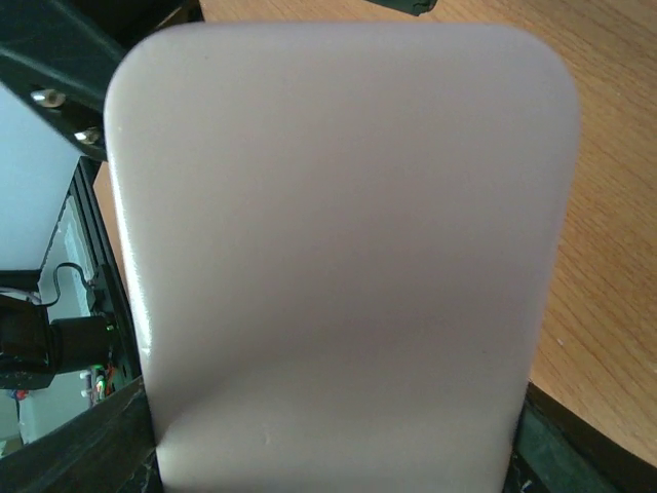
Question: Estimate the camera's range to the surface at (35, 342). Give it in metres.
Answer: Roughly 0.404 metres from the viewpoint.

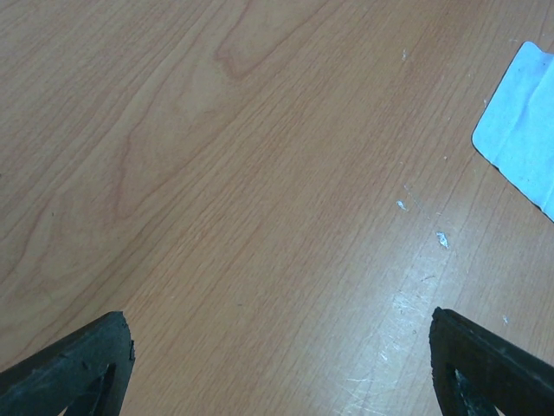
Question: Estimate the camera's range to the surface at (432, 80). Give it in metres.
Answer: Roughly 0.254 metres from the viewpoint.

